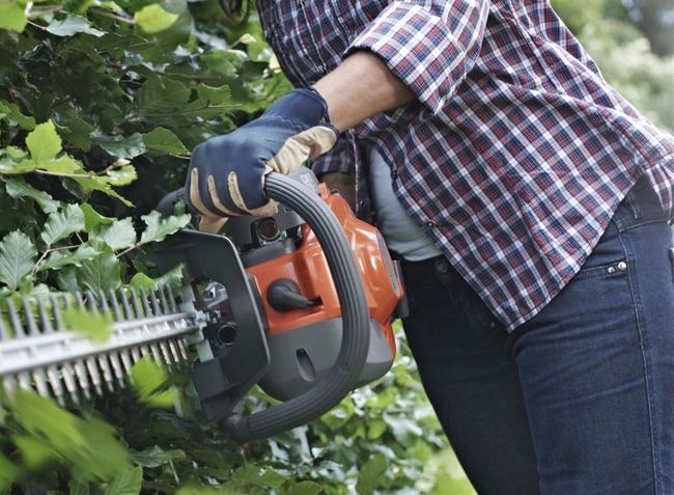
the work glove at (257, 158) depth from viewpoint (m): 1.45
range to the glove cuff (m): 1.52
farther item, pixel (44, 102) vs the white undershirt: white undershirt
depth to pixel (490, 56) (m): 1.68
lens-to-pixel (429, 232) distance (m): 1.74
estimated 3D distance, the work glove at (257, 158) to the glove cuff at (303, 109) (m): 0.10
